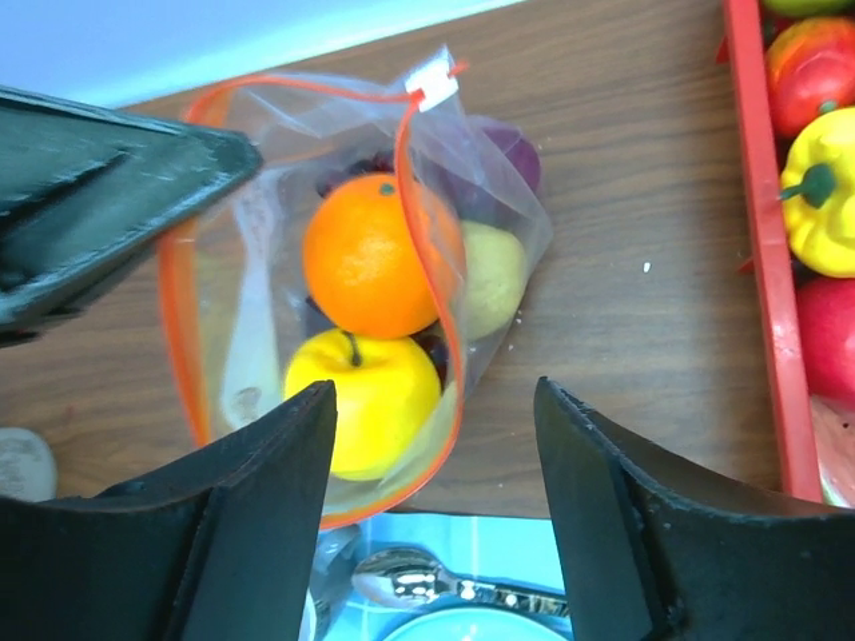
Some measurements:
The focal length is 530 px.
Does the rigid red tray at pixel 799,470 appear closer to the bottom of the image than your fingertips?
Yes.
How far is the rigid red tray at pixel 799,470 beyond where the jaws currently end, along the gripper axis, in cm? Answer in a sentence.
The gripper's remaining advance to be level with the rigid red tray at pixel 799,470 is 2.9 cm.
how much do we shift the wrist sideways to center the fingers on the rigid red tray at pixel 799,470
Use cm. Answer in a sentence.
Seen from the wrist camera, the rigid red tray at pixel 799,470 is offset from the fingertips by 18.1 cm to the right.
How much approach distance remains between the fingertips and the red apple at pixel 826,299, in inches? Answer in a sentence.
The approach depth from the fingertips to the red apple at pixel 826,299 is about 4.1 in.
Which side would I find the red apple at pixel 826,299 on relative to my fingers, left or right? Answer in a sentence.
With the gripper as reference, the red apple at pixel 826,299 sits to the right.
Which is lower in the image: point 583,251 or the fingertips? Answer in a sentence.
In the image, the fingertips appear lower than point 583,251.
